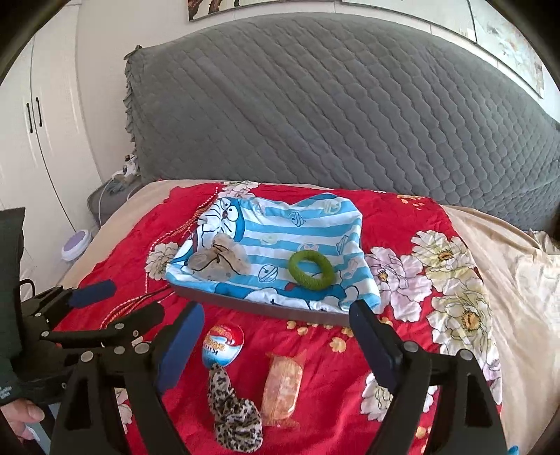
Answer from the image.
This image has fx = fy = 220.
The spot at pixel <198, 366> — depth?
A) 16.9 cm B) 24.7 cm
B)

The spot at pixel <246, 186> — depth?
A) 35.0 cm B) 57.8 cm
B)

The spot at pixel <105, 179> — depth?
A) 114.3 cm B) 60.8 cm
A)

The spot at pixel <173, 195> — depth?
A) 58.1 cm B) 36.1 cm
A)

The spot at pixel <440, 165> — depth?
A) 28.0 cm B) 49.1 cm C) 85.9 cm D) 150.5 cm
B)

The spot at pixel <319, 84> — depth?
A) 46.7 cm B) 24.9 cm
A)

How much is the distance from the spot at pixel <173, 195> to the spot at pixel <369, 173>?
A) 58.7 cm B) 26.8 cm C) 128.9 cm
A)

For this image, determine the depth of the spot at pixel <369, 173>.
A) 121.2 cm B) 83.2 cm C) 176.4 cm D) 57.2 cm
D)

